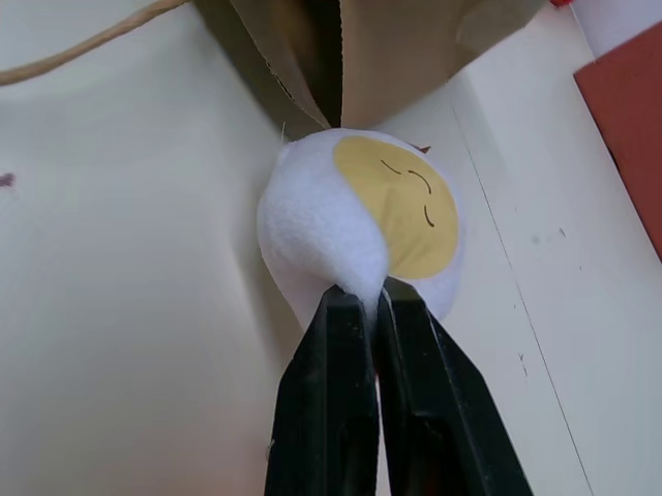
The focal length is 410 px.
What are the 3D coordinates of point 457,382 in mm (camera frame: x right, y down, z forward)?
(21, 22, 65)

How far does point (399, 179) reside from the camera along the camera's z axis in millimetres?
125

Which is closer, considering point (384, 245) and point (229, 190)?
point (384, 245)

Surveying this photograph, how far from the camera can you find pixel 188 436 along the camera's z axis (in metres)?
0.113

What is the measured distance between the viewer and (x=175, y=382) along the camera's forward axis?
115mm

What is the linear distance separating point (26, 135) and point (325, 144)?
0.081 metres

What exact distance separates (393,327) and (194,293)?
73mm

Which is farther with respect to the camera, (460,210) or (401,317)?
(460,210)

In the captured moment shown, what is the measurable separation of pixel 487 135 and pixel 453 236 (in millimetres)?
190

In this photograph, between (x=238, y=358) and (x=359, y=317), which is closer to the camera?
(x=359, y=317)

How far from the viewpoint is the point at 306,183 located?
4.28 inches

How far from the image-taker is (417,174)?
0.134m

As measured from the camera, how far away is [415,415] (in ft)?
0.198

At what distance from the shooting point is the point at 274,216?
0.349ft

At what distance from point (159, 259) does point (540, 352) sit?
21.9 cm

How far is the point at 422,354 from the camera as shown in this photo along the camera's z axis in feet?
0.225

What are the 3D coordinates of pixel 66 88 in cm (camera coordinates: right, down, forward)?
(-7.3, -4.5, 11.4)

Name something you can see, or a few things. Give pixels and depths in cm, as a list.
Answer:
- white egg toy (357, 223): 10.0 cm
